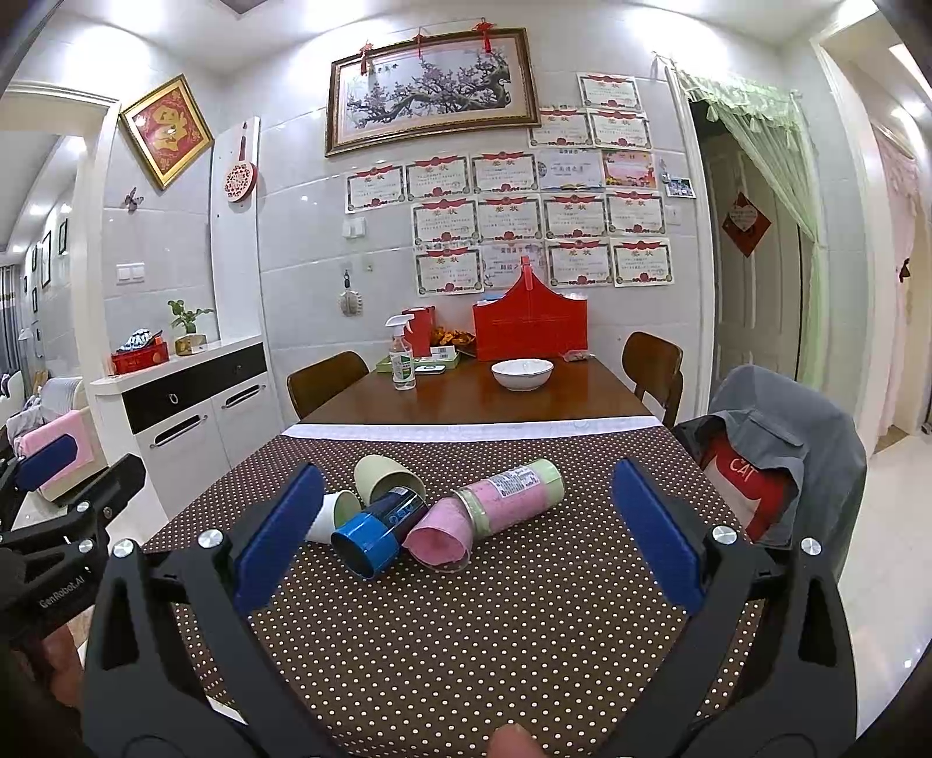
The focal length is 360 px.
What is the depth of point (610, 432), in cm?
63.7
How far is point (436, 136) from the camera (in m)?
1.33
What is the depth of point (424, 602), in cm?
29.9
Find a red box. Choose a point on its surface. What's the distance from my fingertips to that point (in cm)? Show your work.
Where the fingertips would meet: pixel (471, 459), depth ≈ 12.9 cm
Red box: pixel (532, 322), depth ≈ 127.2 cm
Ahead = object depth - fingertip depth = 127.2 - 12.9 = 114.3 cm
Right of the fingertips ≈ 22.6 cm
Down from the fingertips ≈ -17.3 cm
Total distance = sqrt(ahead^2 + right^2 + down^2) = sqrt(114.3^2 + 22.6^2 + (-17.3)^2) = 117.8 cm
